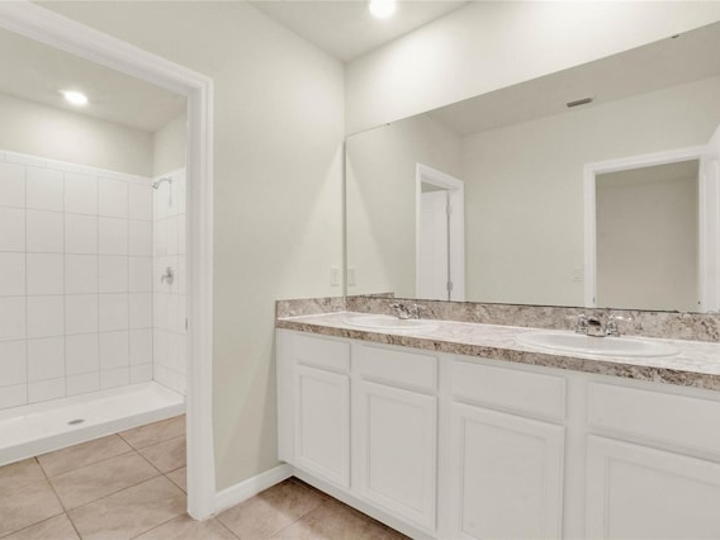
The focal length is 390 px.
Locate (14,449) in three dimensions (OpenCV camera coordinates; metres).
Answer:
(-2.06, 1.07, 2.37)

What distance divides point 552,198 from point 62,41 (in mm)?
2079

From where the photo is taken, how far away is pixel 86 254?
3.35m

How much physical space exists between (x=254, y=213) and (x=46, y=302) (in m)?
2.30

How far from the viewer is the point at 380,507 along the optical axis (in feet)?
5.41

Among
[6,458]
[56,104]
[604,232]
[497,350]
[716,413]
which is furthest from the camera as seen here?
[56,104]

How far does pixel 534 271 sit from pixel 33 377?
3666mm

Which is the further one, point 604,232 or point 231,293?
point 231,293

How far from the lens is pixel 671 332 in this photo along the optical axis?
1.45 m

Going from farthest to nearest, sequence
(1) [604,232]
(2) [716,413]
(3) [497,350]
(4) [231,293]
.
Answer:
(4) [231,293] → (1) [604,232] → (3) [497,350] → (2) [716,413]

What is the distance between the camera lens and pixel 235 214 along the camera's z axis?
1.96m

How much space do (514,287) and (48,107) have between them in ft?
12.3

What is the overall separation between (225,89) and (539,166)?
157 cm

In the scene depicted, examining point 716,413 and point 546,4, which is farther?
point 546,4

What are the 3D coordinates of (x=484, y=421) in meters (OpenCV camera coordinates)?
(0.44, 0.53, 1.33)

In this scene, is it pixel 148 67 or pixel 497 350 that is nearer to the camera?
pixel 497 350

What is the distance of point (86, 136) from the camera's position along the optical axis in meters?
3.37

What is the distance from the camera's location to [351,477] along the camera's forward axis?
5.76 feet

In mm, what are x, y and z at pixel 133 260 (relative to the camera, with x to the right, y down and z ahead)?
(-2079, -87, 3623)

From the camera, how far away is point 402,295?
2.28 m

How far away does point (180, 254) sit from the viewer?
3.38 meters

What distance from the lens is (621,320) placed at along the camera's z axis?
1561mm

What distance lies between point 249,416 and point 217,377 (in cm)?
29
